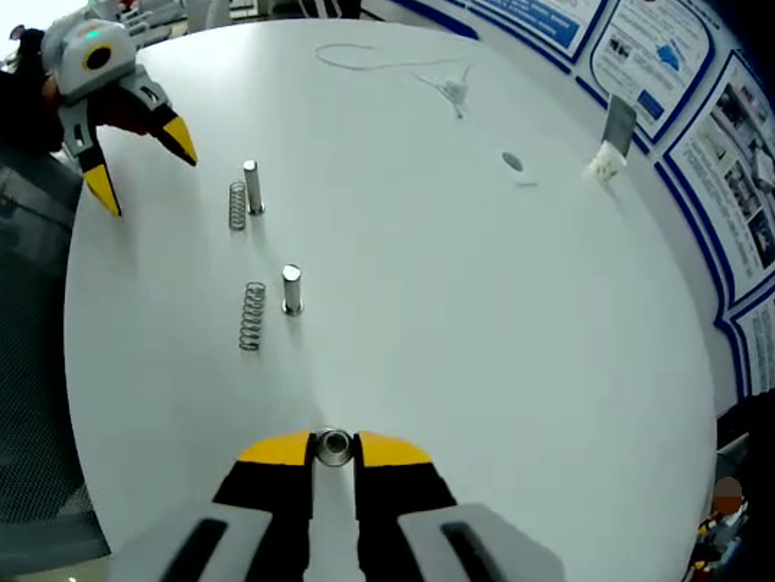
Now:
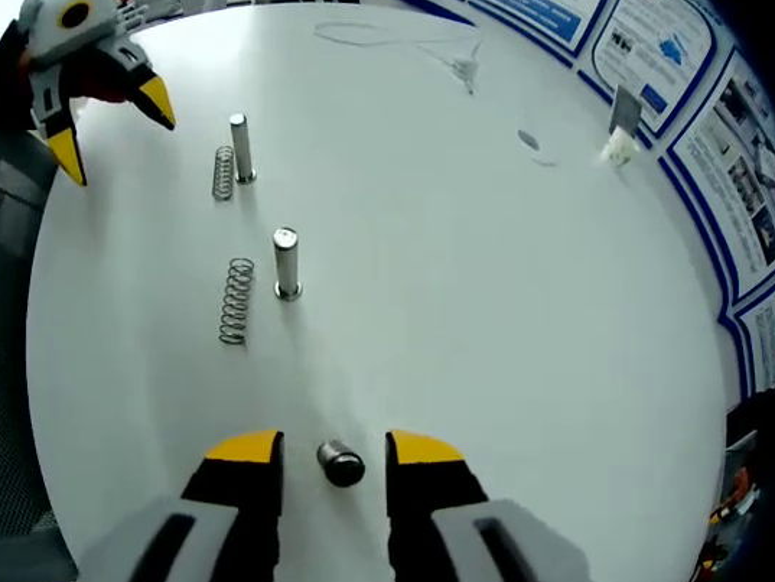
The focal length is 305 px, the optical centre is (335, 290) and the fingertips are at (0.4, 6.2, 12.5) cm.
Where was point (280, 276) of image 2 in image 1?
[287, 297]
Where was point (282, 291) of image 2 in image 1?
[288, 308]
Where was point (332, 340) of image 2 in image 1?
[328, 348]
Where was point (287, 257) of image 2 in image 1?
[293, 286]
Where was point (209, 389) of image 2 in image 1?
[231, 388]
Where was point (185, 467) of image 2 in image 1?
[214, 468]
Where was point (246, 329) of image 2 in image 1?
[260, 338]
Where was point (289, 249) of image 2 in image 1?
[294, 281]
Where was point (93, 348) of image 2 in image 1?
[128, 356]
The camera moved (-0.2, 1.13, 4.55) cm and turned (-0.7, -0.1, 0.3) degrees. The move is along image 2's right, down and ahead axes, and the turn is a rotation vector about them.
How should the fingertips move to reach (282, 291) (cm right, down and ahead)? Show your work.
In image 1: (288, 308)
Lens distortion: too large to triangulate
Depth by eye: about 18.3 cm
Right of the camera = (x - centre x) * depth / focal length = (282 - 335) * 18.3 / 305 = -3.2 cm
Down from the camera = (y - centre y) * depth / focal length = (291 - 290) * 18.3 / 305 = 0.1 cm
Offset = (right, down, depth) - fingertips = (-3.2, 0.1, 18.3) - (0.4, 6.2, 12.5) = (-3.6, -6.1, 5.8) cm
Between the fingers? no
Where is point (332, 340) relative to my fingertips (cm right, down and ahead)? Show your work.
In image 1: (328, 348)
Lens distortion: small
Corrected for the turn = (328, 348) rotated by (0.7, 0.1, -0.3) degrees = (329, 344)
Shift in y = 344 - 340 = 4 px, too small to triangulate
Depth by eye: about 18.1 cm
Right of the camera = (x - centre x) * depth / focal length = (332 - 335) * 18.1 / 305 = -0.2 cm
Down from the camera = (y - centre y) * depth / focal length = (340 - 290) * 18.1 / 305 = 3.0 cm
Offset = (right, down, depth) - fingertips = (-0.2, 3.0, 18.1) - (0.4, 6.2, 12.5) = (-0.6, -3.2, 5.6) cm
Between the fingers? no
